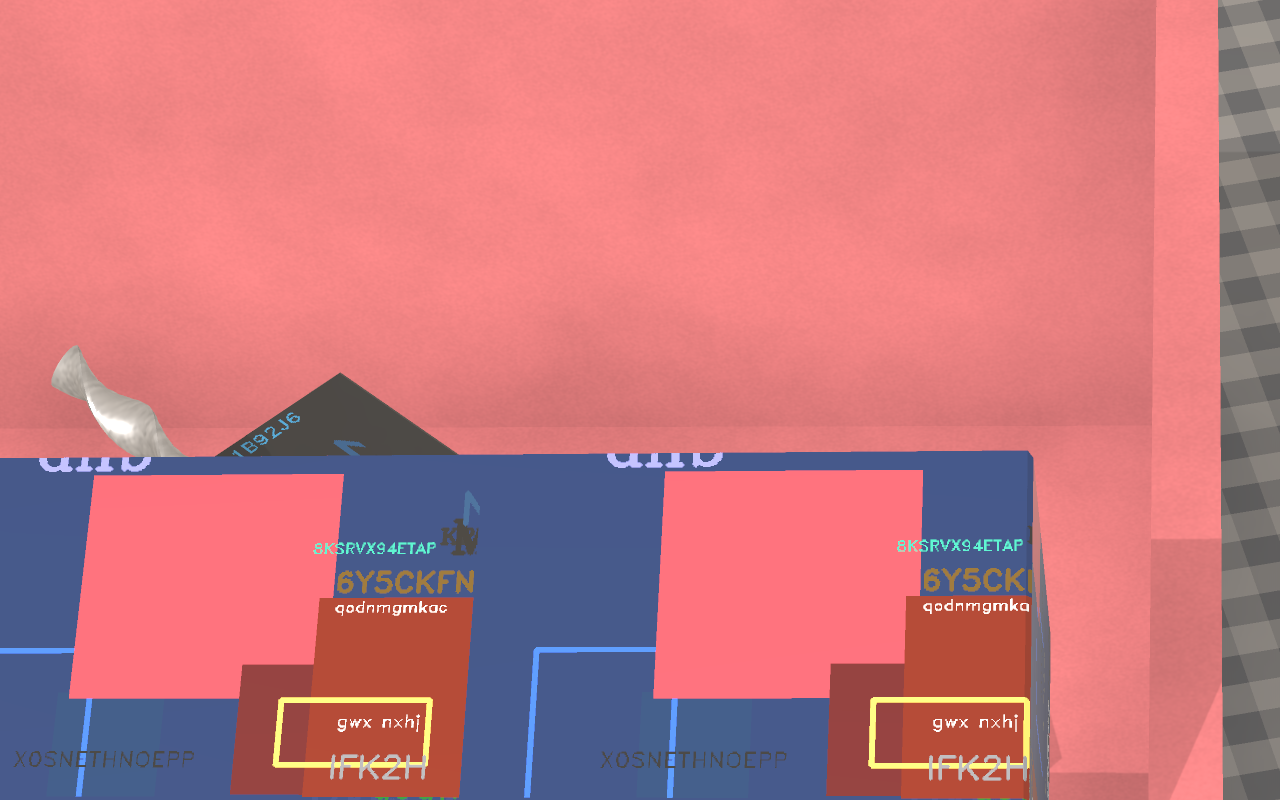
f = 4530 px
Is the separation between the point at [1064, 741] and the camera under 33 centimeters?
(1) Yes
(2) No
Answer:
2
Where along the depth axis is the point at [946, 750], counting from the camera?
(1) 62.5 centimeters
(2) 120.9 centimeters
Answer:
1
Find the distance between the point at [1075, 455] and the point at [1205, 553].
(1) 35.1 centimeters
(2) 10.0 centimeters
(3) 18.8 centimeters
(4) 5.4 centimeters
Answer:
3
From this vantage point, how far off is the point at [1075, 455]?
(1) 41.3 centimeters
(2) 86.3 centimeters
Answer:
2
What's the camera depth reading for the point at [1205, 553]?
(1) 67.6 centimeters
(2) 32.7 centimeters
Answer:
1
Out of the point at [195, 731] and the point at [1166, 11], which one is the farther away?
(1) the point at [1166, 11]
(2) the point at [195, 731]
Answer:
1
